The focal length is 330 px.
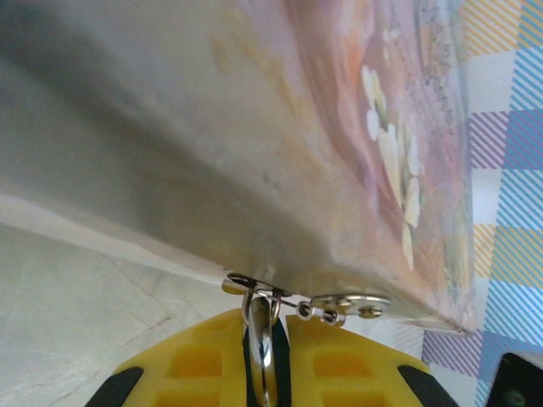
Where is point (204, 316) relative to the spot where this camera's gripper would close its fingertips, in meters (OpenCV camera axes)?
(-0.034, 0.024, 0.082)

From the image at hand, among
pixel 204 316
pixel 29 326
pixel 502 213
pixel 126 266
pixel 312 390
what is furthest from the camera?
pixel 502 213

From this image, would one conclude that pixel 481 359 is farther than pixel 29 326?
Yes

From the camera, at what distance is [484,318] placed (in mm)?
540

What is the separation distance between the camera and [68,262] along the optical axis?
0.397 ft

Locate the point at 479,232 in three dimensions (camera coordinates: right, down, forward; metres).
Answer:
(0.346, 0.046, 0.536)

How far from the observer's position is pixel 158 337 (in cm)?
15.4

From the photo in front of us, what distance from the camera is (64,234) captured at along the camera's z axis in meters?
0.118

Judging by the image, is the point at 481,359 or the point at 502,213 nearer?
the point at 502,213

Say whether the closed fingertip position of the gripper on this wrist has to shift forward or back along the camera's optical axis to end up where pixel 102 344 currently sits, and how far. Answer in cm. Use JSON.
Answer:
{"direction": "forward", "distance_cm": 4.1}

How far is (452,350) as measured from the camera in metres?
0.575

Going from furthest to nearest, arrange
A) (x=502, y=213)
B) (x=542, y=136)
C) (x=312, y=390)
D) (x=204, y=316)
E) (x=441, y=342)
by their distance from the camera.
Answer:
(x=441, y=342) → (x=502, y=213) → (x=542, y=136) → (x=204, y=316) → (x=312, y=390)

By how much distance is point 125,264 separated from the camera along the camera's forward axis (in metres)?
0.138

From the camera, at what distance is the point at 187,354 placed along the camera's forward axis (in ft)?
0.227

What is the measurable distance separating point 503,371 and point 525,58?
0.509 meters

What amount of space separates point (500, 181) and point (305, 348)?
573 millimetres

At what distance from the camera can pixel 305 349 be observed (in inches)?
2.72

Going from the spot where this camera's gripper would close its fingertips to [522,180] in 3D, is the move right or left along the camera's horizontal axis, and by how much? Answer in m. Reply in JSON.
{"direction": "right", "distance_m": 0.384}

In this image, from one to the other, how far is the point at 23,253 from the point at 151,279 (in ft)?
0.168

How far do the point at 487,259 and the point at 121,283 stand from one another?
577 millimetres

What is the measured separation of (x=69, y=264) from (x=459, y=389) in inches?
26.73

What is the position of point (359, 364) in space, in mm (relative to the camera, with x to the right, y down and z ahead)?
(19, 33, 68)

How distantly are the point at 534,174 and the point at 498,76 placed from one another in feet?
0.518

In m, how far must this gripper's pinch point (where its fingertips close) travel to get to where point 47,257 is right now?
0.083

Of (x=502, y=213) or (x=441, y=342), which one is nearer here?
(x=502, y=213)

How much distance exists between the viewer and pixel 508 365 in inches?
6.39

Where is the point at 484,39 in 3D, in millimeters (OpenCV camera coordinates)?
(339, -257, 513)
